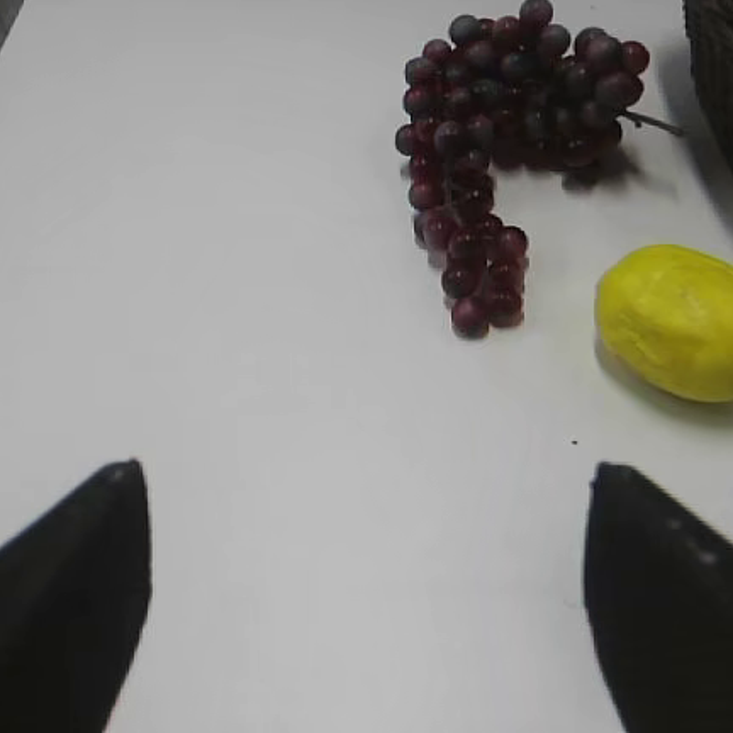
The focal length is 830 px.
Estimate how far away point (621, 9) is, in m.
0.60
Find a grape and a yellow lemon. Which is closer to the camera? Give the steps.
Grape: pixel (508, 129), depth ≈ 47.2 cm
Yellow lemon: pixel (689, 324), depth ≈ 35.2 cm
Depths: 35.2 < 47.2
Answer: yellow lemon
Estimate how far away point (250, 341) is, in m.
0.42
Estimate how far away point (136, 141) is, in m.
0.52
